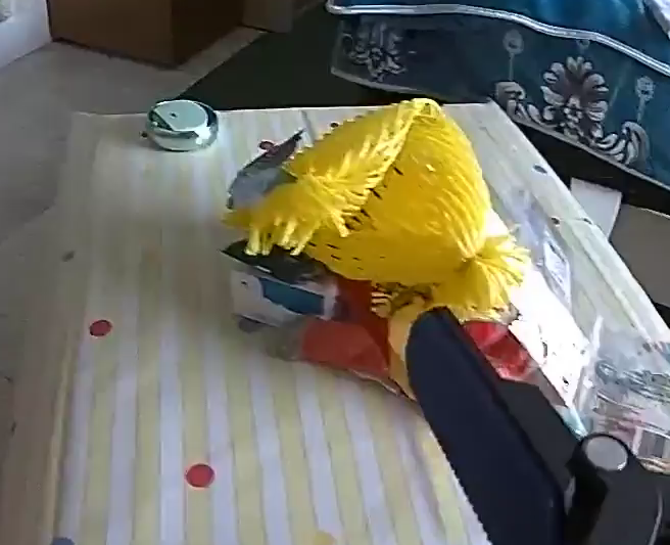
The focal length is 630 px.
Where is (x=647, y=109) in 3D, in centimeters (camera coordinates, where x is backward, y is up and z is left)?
(-69.7, 17.2, -39.8)

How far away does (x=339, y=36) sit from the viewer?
820mm

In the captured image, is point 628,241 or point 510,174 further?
point 628,241

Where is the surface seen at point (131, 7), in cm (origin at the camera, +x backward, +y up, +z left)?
(-143.8, 67.2, 50.3)

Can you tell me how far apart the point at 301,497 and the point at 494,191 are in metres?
0.34

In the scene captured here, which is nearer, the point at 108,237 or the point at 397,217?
the point at 397,217

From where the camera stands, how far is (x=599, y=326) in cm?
44.3

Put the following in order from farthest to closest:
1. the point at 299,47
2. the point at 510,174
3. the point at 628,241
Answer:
the point at 299,47 → the point at 628,241 → the point at 510,174

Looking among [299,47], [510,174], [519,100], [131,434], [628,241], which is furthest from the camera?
[299,47]

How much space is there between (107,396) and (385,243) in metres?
0.18

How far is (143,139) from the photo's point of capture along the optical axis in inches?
21.82

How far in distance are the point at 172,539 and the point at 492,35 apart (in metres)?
0.66

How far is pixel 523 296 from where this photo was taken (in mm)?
374

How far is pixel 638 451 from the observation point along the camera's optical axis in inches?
14.33

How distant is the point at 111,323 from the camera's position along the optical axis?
0.39 meters

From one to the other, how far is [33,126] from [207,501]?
1245mm

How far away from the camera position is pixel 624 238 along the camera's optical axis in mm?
843

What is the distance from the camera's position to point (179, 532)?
11.68 inches

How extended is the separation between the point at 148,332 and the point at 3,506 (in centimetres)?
14.4

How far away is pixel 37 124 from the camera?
1300 mm

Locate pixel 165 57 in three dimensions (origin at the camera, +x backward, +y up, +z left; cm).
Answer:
(-150.8, 55.0, 42.5)

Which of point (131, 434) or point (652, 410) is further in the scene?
point (652, 410)

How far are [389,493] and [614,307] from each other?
0.24 metres
